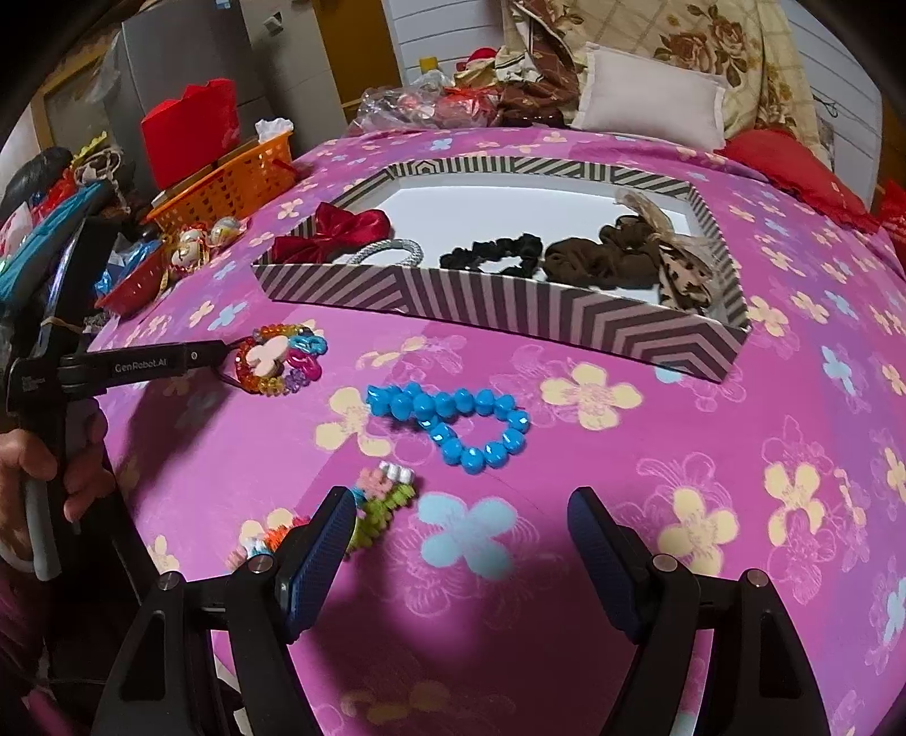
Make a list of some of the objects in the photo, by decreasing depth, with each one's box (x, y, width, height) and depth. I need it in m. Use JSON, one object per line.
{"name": "orange plastic basket", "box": [146, 132, 150, 104], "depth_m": 0.454}
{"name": "red bow", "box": [271, 203, 120, 60], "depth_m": 0.263}
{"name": "silver hair tie", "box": [347, 239, 77, 28], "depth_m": 0.235}
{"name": "black scrunchie", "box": [439, 233, 104, 46], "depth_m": 0.199}
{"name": "colorful flower bead bracelet", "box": [235, 324, 92, 72], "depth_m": 0.196}
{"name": "brown scrunchie", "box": [542, 215, 119, 74], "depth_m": 0.180}
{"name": "colorful flower bead bracelet", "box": [365, 382, 165, 92], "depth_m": 0.146}
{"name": "striped box", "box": [252, 156, 497, 226], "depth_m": 0.128}
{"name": "colorful flower bead bracelet", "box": [347, 461, 69, 94], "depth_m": 0.125}
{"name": "colorful flower bead bracelet", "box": [226, 516, 84, 55], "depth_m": 0.116}

